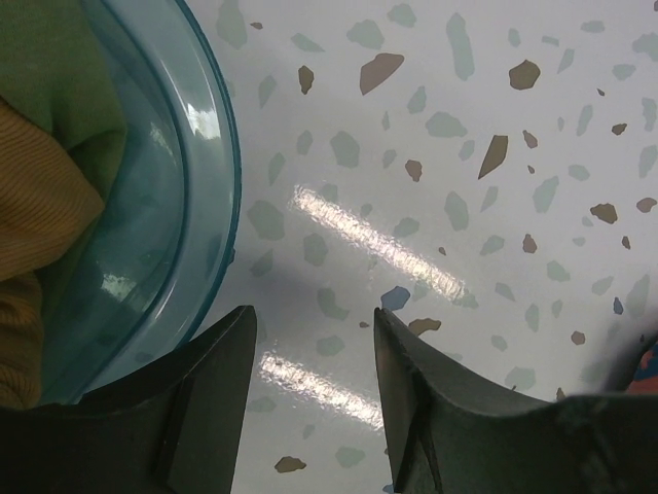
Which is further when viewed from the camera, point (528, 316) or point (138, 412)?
point (528, 316)

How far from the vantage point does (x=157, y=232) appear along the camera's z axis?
177 mm

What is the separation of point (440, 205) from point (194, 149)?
0.394ft

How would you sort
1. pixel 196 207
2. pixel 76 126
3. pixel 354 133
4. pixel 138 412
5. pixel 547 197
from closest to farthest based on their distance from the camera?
pixel 138 412, pixel 76 126, pixel 196 207, pixel 354 133, pixel 547 197

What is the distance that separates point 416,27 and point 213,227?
137 mm

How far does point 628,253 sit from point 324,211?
7.22 inches

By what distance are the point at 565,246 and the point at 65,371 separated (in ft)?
0.847

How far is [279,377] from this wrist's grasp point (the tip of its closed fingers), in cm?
6.3

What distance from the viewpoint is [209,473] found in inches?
3.61

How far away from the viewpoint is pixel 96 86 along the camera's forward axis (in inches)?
5.49

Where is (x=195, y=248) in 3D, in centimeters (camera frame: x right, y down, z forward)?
(-6.0, -0.1, 17.2)

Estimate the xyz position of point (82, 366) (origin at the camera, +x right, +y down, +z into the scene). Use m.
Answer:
(-0.111, 0.051, 0.174)

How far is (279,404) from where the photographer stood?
196 mm

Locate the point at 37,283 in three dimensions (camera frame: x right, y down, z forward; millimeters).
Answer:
(-113, 13, 150)

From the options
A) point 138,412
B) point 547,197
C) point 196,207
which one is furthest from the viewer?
point 547,197

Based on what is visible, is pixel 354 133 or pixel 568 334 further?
pixel 568 334

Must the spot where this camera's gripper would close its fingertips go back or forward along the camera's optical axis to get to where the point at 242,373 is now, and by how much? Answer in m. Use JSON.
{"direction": "back", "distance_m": 0.024}

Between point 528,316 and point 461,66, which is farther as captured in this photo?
point 528,316

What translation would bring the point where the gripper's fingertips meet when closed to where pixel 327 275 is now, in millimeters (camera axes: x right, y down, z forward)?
(4, -12, 47)

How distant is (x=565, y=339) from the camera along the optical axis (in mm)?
229

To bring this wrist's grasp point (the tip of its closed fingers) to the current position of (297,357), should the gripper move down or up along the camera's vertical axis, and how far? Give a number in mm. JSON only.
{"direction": "down", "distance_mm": 28}

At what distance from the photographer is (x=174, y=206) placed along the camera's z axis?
178mm

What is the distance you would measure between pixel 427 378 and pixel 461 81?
16.9cm

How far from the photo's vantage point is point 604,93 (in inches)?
8.65

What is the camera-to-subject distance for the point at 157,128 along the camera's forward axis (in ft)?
0.570

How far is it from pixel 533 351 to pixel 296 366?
5.26 inches

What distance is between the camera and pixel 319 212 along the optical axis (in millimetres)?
192
